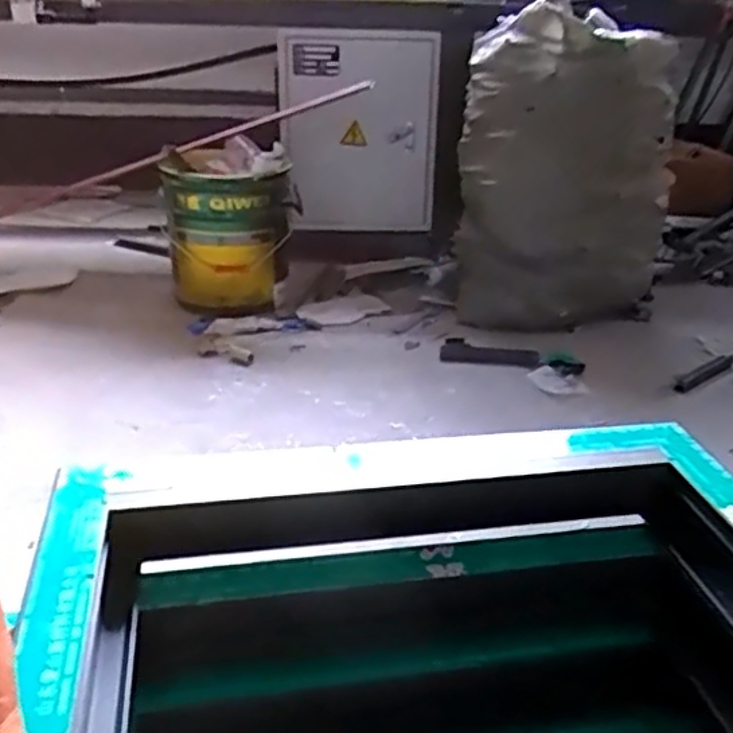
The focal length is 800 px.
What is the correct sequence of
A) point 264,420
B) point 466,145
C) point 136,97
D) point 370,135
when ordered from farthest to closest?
1. point 136,97
2. point 370,135
3. point 466,145
4. point 264,420

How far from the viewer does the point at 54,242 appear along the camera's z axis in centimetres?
231.9

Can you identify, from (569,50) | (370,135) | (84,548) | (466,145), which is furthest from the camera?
(370,135)

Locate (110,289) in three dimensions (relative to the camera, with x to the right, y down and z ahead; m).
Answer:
(-0.639, -0.192, 2.007)

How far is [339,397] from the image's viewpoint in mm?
1510

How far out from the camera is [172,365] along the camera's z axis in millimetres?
1648

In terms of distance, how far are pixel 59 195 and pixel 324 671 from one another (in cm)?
237.3

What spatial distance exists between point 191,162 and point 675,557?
1509mm

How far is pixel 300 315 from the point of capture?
1878mm

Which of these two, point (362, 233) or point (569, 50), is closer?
point (569, 50)

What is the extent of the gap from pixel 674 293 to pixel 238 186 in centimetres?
119.6

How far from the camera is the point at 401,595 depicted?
680mm

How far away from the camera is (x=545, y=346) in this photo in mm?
1750

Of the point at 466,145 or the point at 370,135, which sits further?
the point at 370,135

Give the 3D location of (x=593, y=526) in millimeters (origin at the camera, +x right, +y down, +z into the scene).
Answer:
(210, 148, 738)

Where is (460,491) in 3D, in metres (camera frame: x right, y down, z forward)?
(0.082, 0.109, 0.700)

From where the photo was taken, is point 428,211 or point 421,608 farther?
point 428,211

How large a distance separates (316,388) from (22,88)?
5.404 ft

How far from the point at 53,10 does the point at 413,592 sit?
1.741 metres

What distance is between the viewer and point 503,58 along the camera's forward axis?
167.9cm

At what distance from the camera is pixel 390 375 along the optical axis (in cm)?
161.0

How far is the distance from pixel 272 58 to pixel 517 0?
690 millimetres

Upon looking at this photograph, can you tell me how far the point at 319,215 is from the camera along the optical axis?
2.225 meters
